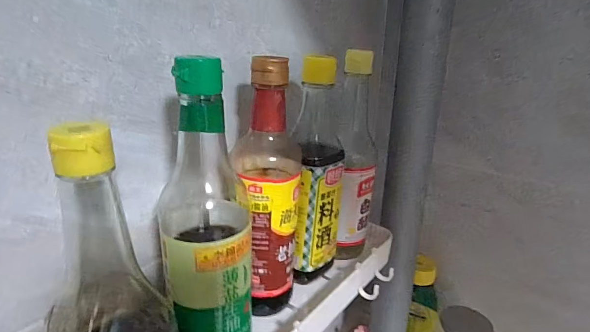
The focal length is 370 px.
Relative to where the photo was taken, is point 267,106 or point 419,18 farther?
point 419,18

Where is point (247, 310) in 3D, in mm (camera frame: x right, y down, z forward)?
(-37, 114, 291)

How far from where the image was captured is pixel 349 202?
42.0 centimetres

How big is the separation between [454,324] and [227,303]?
0.41m

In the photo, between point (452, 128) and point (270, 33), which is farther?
point (452, 128)

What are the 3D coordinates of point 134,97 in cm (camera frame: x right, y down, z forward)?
(-11.8, -5.0, 27.2)

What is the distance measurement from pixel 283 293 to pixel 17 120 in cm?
25.9

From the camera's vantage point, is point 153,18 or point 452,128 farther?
point 452,128

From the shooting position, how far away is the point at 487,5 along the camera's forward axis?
1.571ft

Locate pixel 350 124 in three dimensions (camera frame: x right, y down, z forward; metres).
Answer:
(0.063, -0.047, 0.420)

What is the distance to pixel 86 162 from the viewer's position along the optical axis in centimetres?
19.0

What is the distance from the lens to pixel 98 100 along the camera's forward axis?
0.828ft

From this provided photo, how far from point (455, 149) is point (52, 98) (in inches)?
20.20

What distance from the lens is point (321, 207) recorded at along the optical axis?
378mm

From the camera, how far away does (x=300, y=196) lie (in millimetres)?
367

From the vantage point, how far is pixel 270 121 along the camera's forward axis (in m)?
0.31

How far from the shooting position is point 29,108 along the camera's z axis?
0.22 meters

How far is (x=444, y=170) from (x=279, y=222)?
35.2cm

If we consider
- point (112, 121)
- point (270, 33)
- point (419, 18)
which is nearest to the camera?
point (112, 121)

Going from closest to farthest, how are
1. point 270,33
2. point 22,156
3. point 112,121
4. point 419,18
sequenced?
point 22,156
point 112,121
point 270,33
point 419,18

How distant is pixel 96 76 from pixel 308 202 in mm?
213

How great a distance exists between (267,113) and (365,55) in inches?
5.76

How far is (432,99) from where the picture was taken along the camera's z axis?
1.485ft
